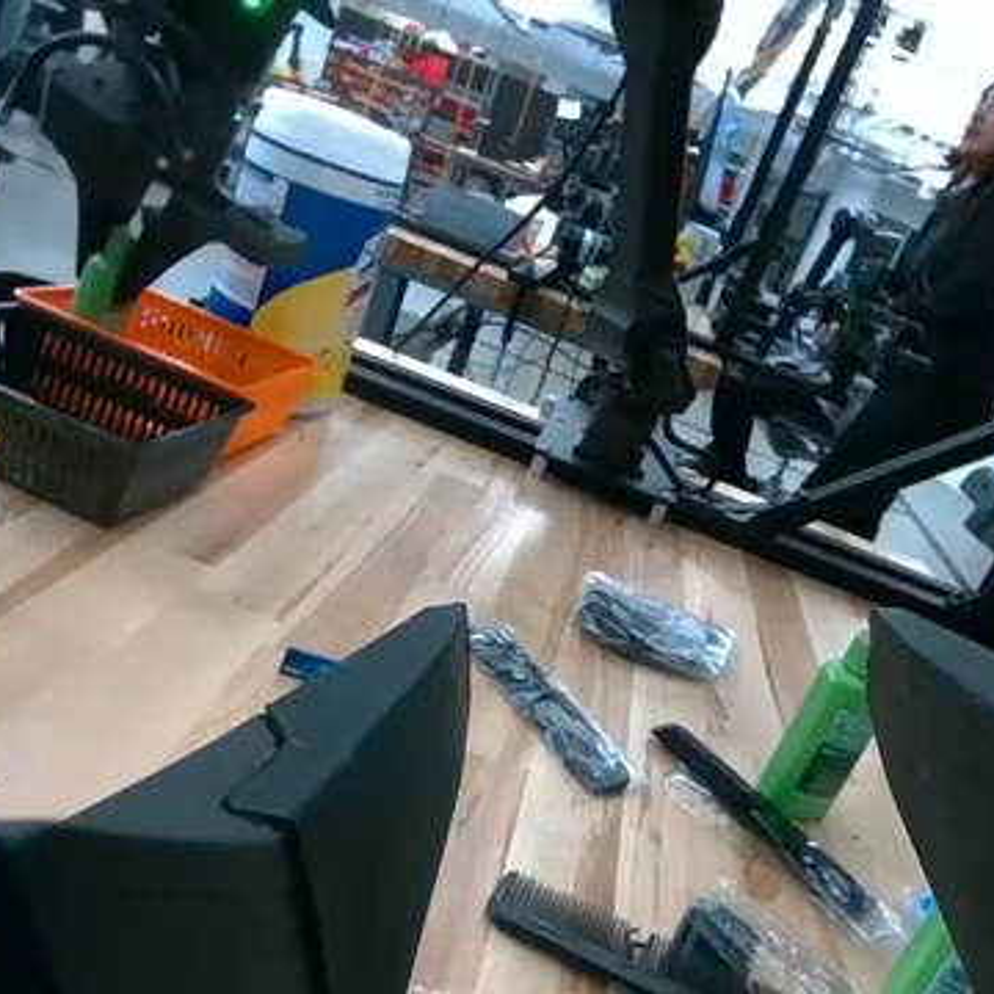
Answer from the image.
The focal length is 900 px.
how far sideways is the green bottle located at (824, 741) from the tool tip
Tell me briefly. 3.9 in to the right to line up with the green bottle located at (824, 741).
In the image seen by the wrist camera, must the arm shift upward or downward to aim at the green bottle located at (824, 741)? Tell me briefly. Shift down.
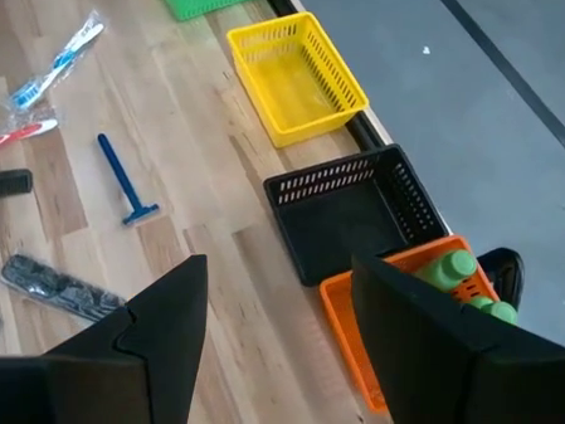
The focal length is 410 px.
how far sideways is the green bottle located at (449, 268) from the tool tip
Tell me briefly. 6.2 in to the right to line up with the green bottle located at (449, 268).
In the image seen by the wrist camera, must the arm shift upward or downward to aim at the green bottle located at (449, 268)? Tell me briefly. Shift down.
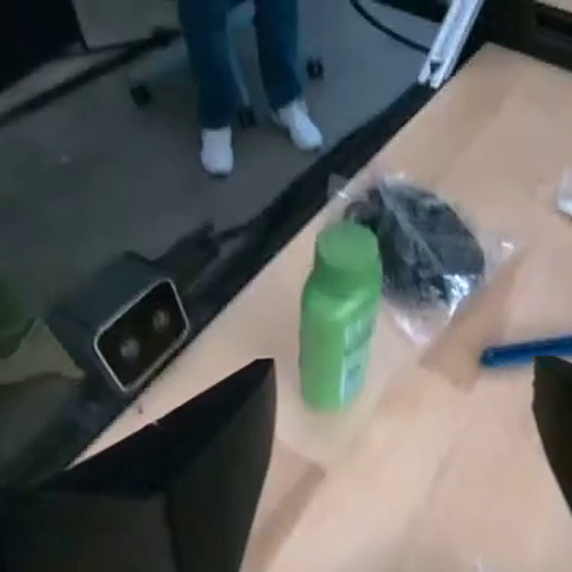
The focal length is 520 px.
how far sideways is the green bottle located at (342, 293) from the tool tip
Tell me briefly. 0.7 in to the left to line up with the green bottle located at (342, 293).
